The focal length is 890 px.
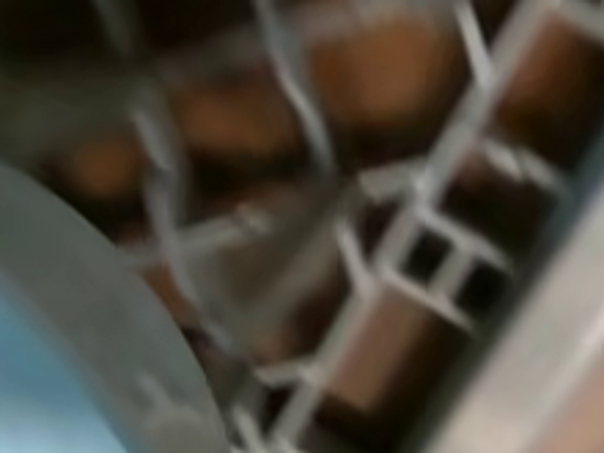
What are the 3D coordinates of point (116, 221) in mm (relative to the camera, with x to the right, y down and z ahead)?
(-48, -1, 227)

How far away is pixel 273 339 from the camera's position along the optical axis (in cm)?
21.9

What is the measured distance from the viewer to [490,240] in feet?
0.634

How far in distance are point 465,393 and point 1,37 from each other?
0.141 m

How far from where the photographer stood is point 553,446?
0.219 metres

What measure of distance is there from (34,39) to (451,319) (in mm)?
122

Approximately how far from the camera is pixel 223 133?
0.213 metres

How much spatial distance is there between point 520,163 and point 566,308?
3.1 cm

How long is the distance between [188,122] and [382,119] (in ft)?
0.155

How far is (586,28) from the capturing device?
181mm

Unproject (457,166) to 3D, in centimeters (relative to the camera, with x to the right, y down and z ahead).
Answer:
(3.3, -1.3, 19.3)

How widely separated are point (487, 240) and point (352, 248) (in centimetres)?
2.9

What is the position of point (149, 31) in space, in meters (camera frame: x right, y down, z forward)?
(-0.037, -0.047, 0.210)

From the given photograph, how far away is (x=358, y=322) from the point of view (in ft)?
0.682

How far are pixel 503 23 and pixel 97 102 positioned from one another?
99 millimetres

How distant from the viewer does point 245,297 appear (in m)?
0.219

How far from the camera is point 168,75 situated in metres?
0.212

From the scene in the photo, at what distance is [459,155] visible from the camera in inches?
7.54
